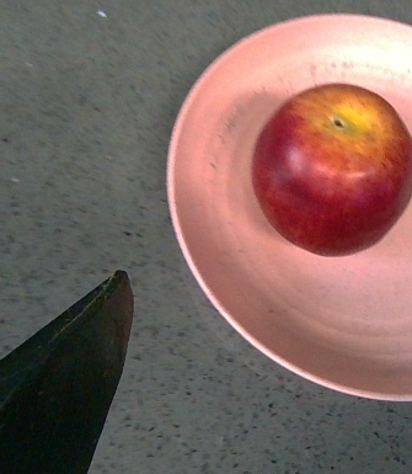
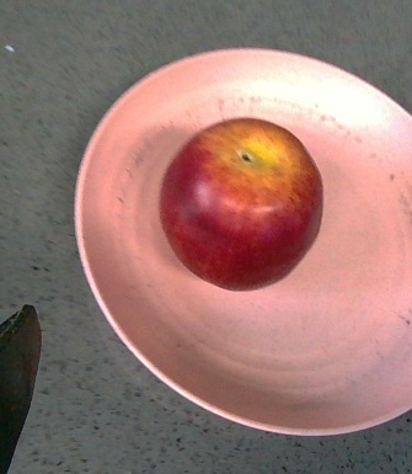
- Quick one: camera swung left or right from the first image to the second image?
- right
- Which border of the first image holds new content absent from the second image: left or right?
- left
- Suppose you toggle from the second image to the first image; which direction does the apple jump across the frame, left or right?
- right
